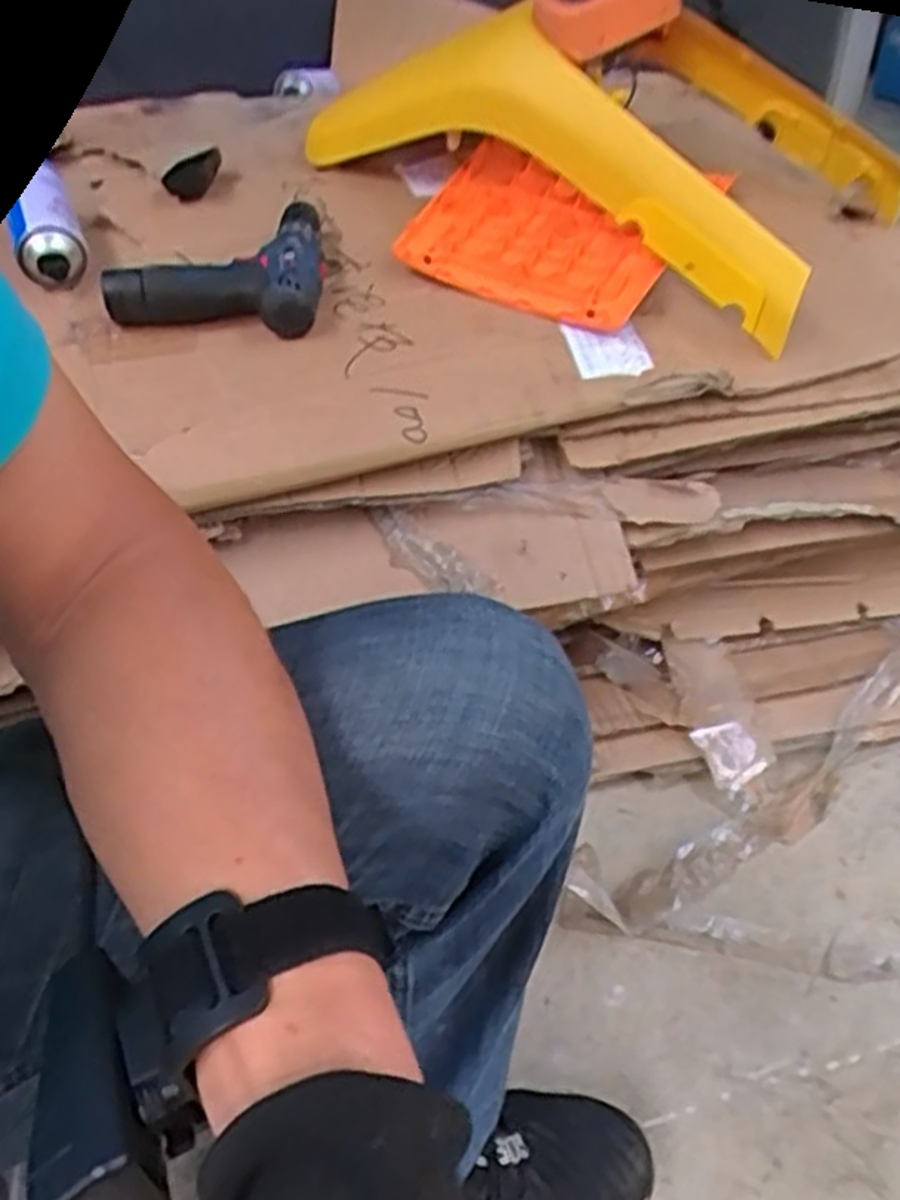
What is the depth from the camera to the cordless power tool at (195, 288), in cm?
87.9
